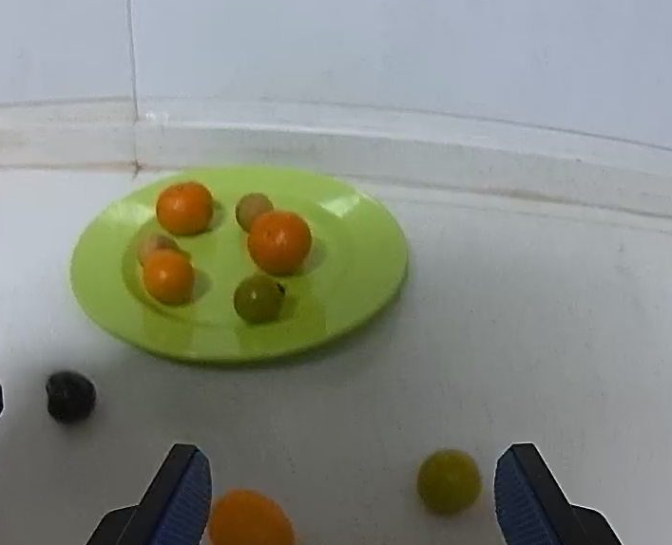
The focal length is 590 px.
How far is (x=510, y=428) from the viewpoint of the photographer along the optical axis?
28.4 cm

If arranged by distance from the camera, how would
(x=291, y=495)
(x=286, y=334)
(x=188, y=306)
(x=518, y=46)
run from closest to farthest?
(x=291, y=495) → (x=286, y=334) → (x=188, y=306) → (x=518, y=46)

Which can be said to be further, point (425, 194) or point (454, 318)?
point (425, 194)

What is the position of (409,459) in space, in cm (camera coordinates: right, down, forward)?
(3.5, 8.8, 26.7)

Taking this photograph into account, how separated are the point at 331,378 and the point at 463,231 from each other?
0.614ft

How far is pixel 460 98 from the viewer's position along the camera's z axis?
462 mm

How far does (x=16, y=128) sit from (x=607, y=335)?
20.90 inches

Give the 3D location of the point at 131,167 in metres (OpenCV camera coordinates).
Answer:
(-0.185, -0.096, 0.503)

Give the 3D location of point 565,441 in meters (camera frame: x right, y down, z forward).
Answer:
(0.118, 0.086, 0.277)

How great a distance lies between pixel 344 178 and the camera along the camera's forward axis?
0.495 meters

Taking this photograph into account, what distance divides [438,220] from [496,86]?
0.124 meters

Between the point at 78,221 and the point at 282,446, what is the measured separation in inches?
10.61

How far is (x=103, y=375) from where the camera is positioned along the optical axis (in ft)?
0.984

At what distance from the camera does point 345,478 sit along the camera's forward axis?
0.843 ft

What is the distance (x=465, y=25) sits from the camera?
1.397 ft

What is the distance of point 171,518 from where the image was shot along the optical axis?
9.4 centimetres

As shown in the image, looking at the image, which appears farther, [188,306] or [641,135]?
[641,135]

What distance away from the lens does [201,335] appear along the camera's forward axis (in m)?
0.312

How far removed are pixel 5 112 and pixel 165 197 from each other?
249 millimetres

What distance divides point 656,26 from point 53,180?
0.540m

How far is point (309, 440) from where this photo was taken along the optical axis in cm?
27.4

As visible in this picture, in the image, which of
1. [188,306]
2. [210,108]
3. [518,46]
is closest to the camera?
[188,306]

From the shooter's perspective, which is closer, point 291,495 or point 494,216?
point 291,495
